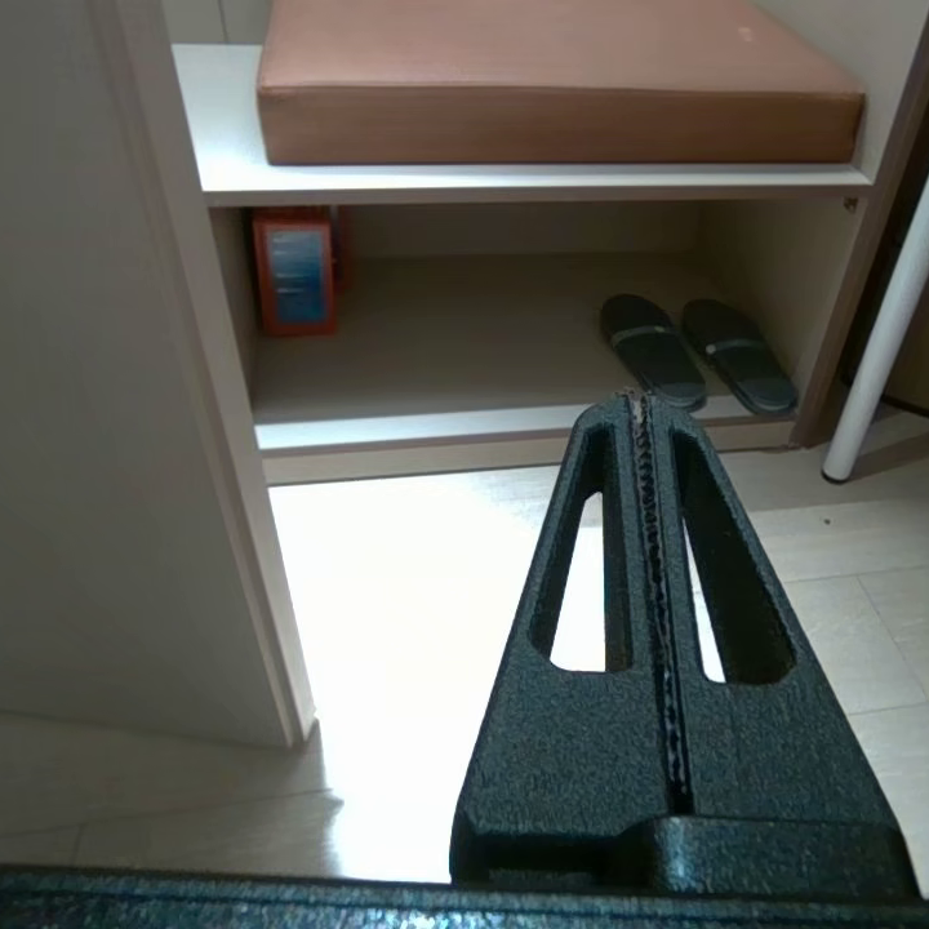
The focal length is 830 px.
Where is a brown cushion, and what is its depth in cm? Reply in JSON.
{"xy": [552, 78], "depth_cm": 90.6}
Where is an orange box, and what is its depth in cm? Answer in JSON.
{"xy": [294, 270], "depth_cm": 117.5}
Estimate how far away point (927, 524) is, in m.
1.155
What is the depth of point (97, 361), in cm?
53.5
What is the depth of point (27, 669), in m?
0.785
